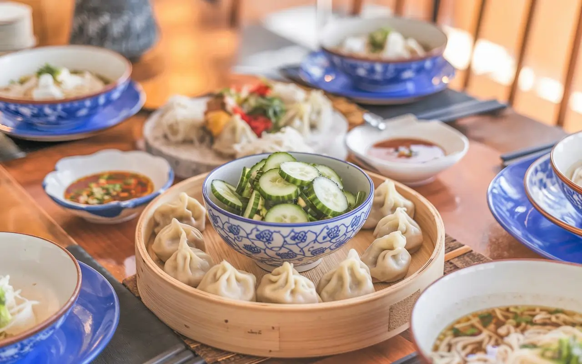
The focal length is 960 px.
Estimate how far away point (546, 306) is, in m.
0.842
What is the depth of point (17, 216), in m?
1.058
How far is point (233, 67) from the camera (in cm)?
151.9
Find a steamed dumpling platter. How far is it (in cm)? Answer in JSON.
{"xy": [247, 124], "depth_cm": 118.1}
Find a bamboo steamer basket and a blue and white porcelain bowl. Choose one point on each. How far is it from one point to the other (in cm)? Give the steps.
Bamboo steamer basket: at (287, 319), depth ~ 83.6 cm
Blue and white porcelain bowl: at (288, 235), depth ~ 86.7 cm
Gap in the image plane ~ 7.2 cm
Depth gap = 86.7 - 83.6 = 3.1 cm
Straight-line distance = sqrt(gap in the image plane**2 + depth gap**2) = sqrt(7.2**2 + 3.1**2) = 7.8 cm
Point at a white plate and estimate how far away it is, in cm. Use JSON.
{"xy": [209, 159], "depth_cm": 115.0}
